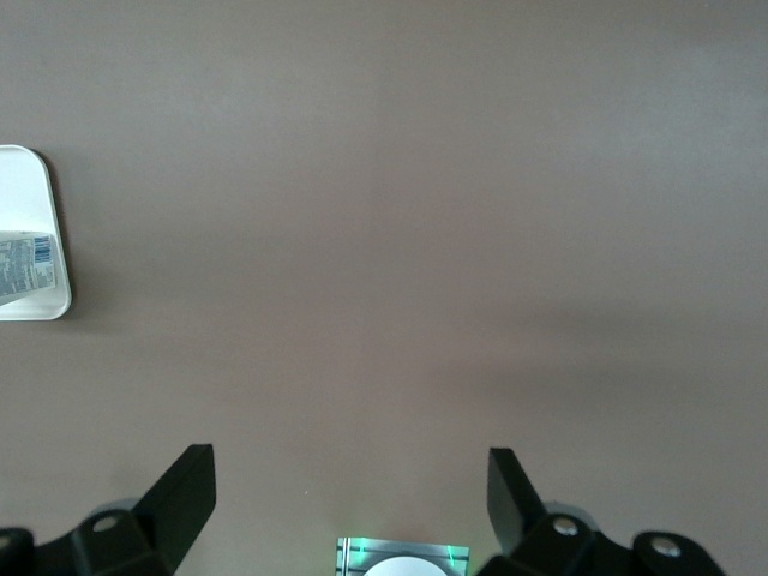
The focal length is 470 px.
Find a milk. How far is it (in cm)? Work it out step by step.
Pixel: (23, 270)
Opposite edges: (28, 233), (28, 293)
Size in the image = 293 - 233 = 60 px
Physical size ≈ 7.3 cm
Depth = focal length × physical size / size in the image = 470 × 7.3 / 60 = 57.2 cm
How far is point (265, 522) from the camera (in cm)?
68.0
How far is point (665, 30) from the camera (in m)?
0.514
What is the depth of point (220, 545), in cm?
69.2
